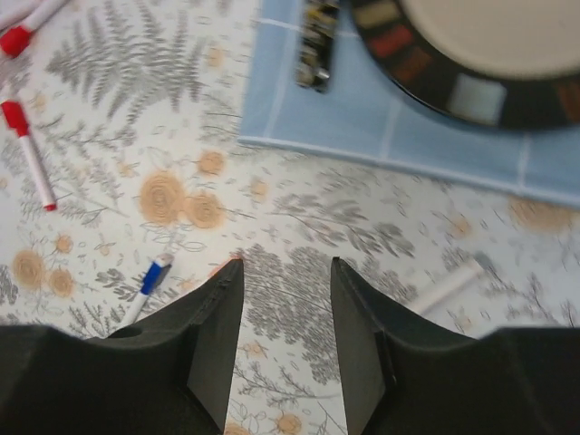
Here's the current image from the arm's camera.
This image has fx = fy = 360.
Is the target, the shorter red-ended pen at (x=13, y=111), left or right of where the fingers are?
A. left B. right
A.
Can you tell me the distance from the gripper's fingers to the blue-capped pen at (x=159, y=267)?
A. 0.28 meters B. 0.45 meters C. 0.18 meters
C.
what's the forward distance to the shorter red-ended pen at (x=13, y=111) from the fingertips along the gripper's pointing direction
A. 0.20 meters B. 0.09 meters
A.
